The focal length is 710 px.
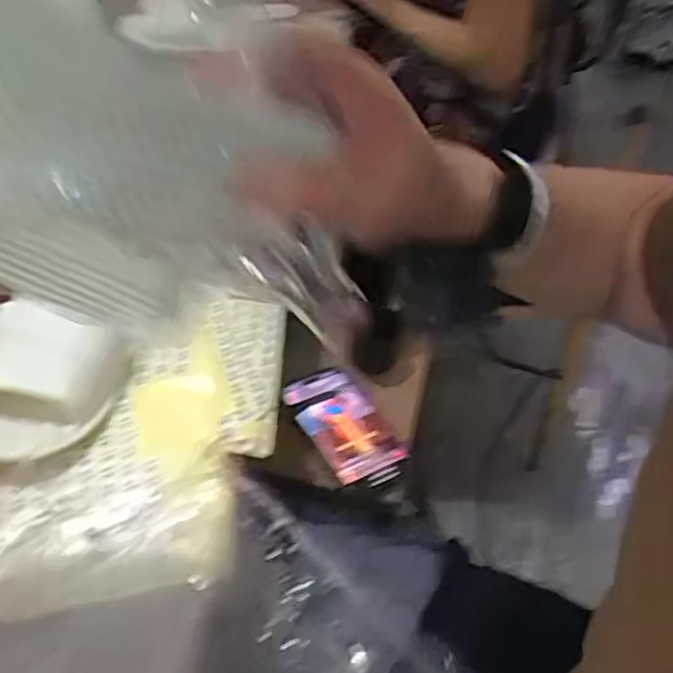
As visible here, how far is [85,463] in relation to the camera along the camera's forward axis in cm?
48.7

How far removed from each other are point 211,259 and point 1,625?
24.9cm

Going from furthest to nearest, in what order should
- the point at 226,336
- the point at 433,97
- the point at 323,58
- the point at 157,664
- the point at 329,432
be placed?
the point at 433,97 → the point at 329,432 → the point at 226,336 → the point at 157,664 → the point at 323,58

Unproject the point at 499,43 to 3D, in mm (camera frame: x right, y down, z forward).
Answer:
(254, -457, 1107)

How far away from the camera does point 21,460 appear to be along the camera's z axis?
47.4cm

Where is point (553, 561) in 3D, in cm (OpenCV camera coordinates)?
(38.7, 40.1, 126.6)

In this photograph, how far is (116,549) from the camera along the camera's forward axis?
0.435 meters

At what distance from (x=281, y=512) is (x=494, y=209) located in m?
0.229

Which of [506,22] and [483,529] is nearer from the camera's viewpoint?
[506,22]

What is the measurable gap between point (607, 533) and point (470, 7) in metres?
0.925

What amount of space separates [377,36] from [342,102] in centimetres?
98.6

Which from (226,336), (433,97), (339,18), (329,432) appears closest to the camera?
(226,336)

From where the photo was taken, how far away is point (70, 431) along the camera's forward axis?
493 millimetres

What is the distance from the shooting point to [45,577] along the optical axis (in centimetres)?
42.0

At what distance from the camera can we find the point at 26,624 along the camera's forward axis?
40.0 centimetres

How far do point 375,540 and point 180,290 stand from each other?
0.321m

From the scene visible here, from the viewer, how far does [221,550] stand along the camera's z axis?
43.8cm

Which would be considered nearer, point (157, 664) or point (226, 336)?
point (157, 664)

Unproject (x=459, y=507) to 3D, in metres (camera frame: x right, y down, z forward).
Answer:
(0.220, 0.305, 1.269)

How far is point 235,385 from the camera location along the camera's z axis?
0.558 metres

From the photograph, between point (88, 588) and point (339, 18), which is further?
point (339, 18)

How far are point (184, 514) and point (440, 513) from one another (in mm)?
881

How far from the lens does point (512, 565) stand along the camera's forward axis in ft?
4.115
